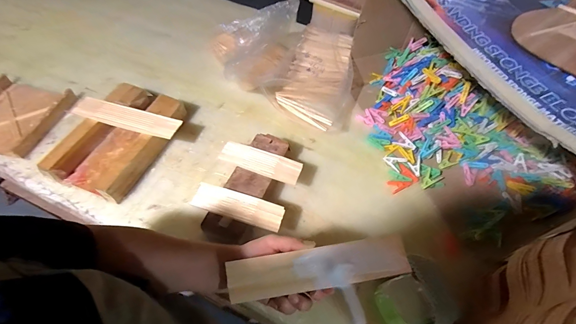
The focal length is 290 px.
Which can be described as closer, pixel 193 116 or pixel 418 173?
pixel 418 173

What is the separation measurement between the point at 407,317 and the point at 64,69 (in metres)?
1.092

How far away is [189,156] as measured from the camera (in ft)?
2.302

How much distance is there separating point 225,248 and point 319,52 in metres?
0.632

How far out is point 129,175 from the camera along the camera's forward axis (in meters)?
0.626

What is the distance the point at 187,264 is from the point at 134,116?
0.440 m

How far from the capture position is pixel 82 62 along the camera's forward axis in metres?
0.885

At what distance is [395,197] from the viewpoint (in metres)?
0.661

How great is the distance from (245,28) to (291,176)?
0.479 m

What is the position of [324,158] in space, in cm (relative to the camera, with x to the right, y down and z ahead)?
(9.1, -0.8, 70.8)

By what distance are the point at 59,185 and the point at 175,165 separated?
0.245 m

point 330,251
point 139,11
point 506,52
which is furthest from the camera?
point 139,11

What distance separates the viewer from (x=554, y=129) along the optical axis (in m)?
0.390

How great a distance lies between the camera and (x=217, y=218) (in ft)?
1.809

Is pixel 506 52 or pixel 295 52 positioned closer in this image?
pixel 506 52

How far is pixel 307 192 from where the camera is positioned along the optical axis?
26.29 inches

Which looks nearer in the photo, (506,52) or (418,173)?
(506,52)

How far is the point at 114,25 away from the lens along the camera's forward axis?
95.5cm

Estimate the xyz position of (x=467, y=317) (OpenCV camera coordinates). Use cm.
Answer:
(32.2, 27.7, 51.0)

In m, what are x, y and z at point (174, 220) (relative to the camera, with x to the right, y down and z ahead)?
(-0.240, 0.125, 0.611)

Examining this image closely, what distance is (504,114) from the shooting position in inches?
27.92

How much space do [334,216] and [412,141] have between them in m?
0.290

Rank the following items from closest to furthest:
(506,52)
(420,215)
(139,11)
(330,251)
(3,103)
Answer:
(330,251), (506,52), (420,215), (3,103), (139,11)
